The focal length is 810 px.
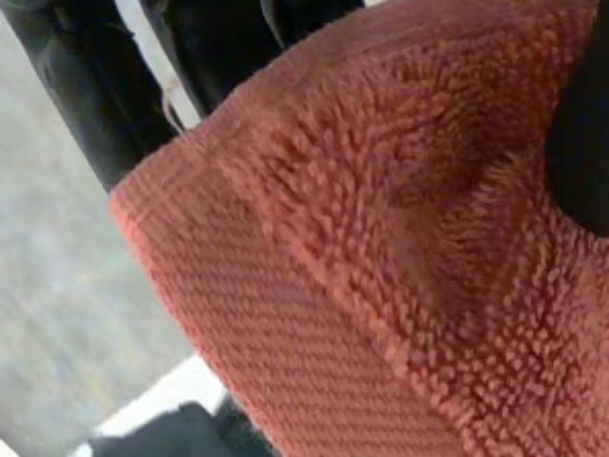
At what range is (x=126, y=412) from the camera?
755mm

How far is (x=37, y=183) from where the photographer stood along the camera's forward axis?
696 millimetres

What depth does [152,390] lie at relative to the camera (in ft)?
2.494

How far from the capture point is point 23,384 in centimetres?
74.8

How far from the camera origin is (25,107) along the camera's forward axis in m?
0.680

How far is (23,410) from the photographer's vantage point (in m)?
0.756

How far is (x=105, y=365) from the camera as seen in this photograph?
0.761 meters

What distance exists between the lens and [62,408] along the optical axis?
765mm

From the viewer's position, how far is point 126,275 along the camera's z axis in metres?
0.747
